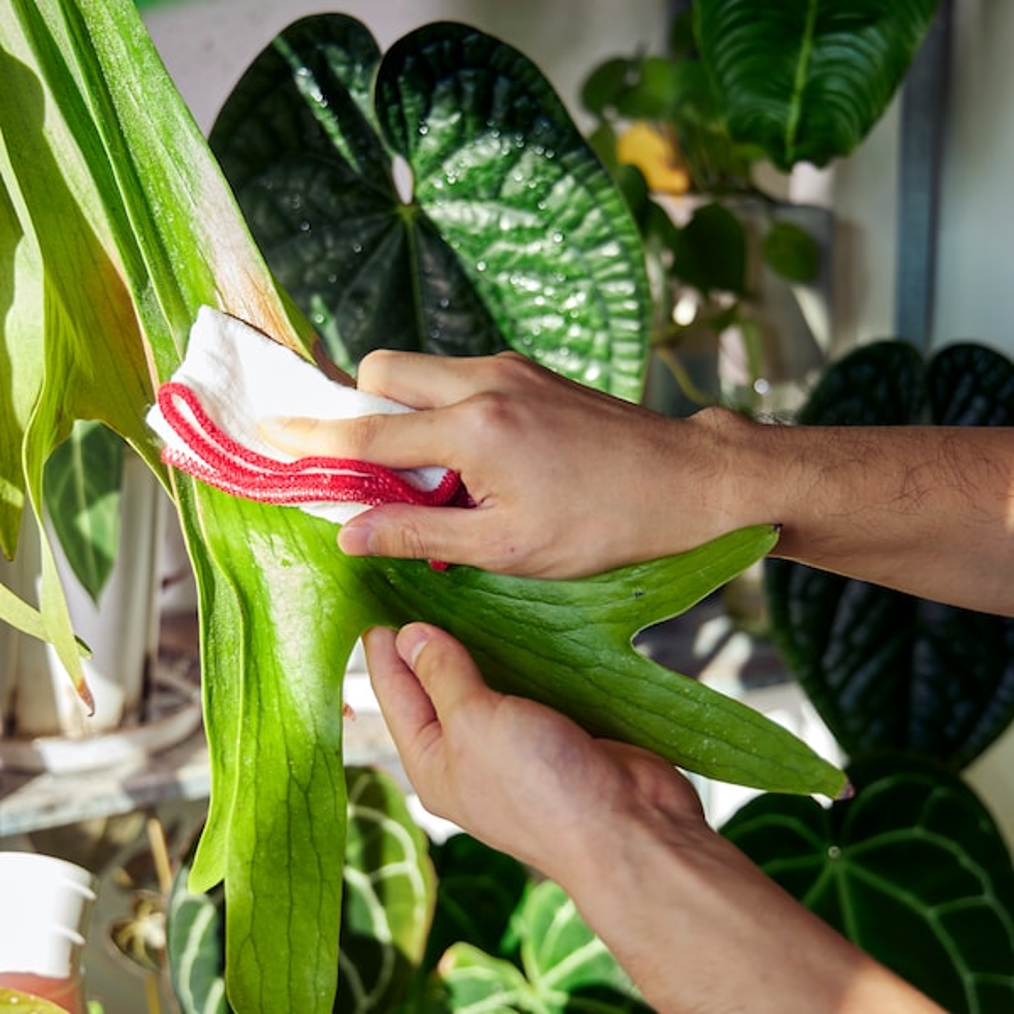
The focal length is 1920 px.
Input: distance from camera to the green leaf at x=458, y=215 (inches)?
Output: 39.5 in
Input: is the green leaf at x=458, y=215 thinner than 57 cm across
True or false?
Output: true
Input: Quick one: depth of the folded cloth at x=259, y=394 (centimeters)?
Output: 76.6 cm
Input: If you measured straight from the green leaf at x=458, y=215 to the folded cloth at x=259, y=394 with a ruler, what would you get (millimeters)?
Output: 271 mm
